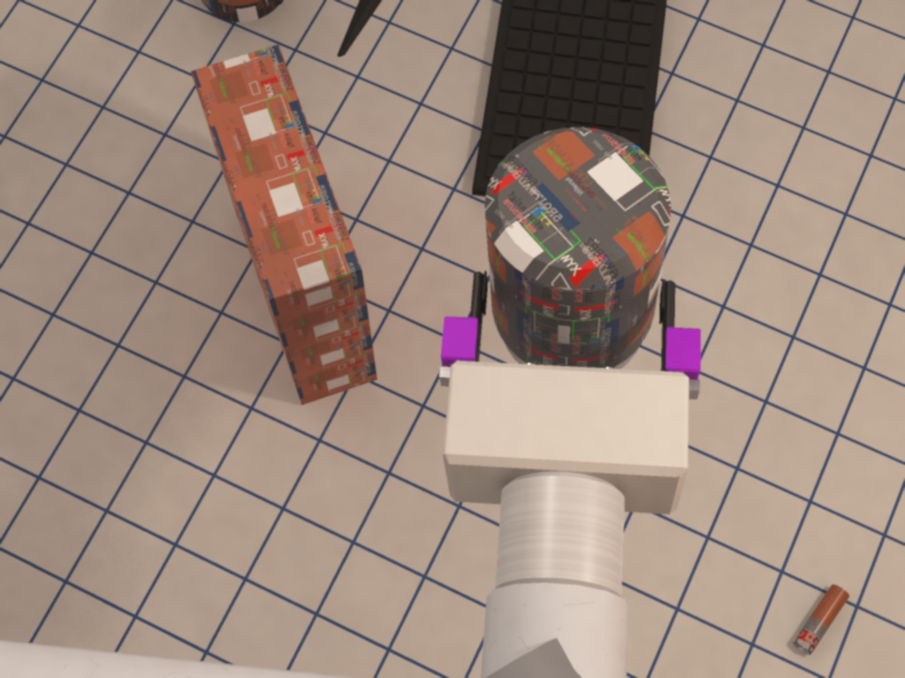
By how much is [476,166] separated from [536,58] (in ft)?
0.339

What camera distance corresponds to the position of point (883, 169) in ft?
3.637

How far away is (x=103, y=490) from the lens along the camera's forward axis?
1018 millimetres

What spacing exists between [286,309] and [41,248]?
302mm

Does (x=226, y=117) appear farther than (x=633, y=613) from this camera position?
No

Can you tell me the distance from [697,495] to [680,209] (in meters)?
0.223

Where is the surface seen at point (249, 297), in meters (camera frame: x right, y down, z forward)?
(-0.151, -0.031, 1.069)

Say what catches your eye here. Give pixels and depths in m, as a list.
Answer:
- jar (575, 248): 0.606 m
- battery (821, 619): 0.974 m

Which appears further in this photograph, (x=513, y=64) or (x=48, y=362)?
(x=513, y=64)

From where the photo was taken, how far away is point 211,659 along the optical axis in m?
0.978

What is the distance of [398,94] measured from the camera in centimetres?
112.9

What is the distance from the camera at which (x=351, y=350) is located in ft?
3.189

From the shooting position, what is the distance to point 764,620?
0.988 meters

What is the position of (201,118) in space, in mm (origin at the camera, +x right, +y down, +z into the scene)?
(-195, -172, 1121)

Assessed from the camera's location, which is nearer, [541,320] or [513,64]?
[541,320]

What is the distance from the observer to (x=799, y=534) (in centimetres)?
100.9

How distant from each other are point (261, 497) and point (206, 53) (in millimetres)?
366

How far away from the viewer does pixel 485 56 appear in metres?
1.141
